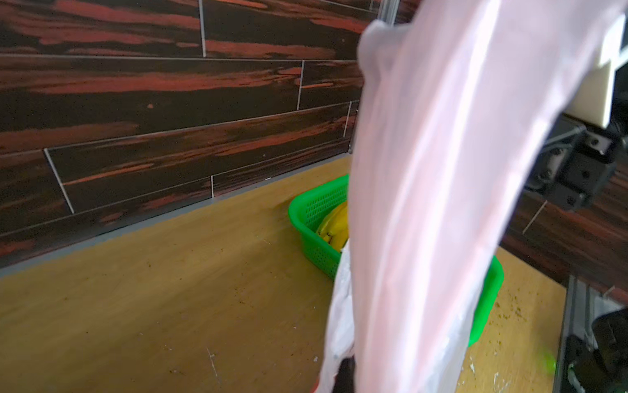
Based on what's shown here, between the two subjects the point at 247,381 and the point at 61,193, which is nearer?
the point at 247,381

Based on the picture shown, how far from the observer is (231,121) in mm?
615

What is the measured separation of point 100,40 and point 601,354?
32.61 inches

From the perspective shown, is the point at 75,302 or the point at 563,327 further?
the point at 563,327

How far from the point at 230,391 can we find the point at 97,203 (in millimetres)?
372

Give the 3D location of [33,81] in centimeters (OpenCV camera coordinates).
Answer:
(-33.5, -12.7, 40.9)

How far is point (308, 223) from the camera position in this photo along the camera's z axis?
56.1 centimetres

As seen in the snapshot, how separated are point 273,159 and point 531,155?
72.7 centimetres

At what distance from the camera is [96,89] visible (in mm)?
450

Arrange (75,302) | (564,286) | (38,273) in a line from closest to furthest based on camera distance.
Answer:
(75,302), (38,273), (564,286)

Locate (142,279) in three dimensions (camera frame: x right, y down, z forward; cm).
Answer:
(-26.4, 12.5, 47.7)

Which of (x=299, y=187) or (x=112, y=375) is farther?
(x=299, y=187)

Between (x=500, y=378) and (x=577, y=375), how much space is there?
0.13 meters

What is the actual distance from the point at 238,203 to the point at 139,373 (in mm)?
342

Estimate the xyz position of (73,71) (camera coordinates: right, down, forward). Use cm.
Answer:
(-30.4, -14.8, 42.6)

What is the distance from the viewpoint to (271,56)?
60.0cm

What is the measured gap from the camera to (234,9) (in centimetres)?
51.3

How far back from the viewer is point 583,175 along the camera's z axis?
210mm

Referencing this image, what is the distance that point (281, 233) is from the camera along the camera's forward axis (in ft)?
1.95

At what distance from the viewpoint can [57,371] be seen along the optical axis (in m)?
0.37

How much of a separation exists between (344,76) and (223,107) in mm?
359

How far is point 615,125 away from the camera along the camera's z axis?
0.22 metres

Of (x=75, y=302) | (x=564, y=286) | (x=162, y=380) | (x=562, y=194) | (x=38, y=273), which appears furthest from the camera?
(x=564, y=286)
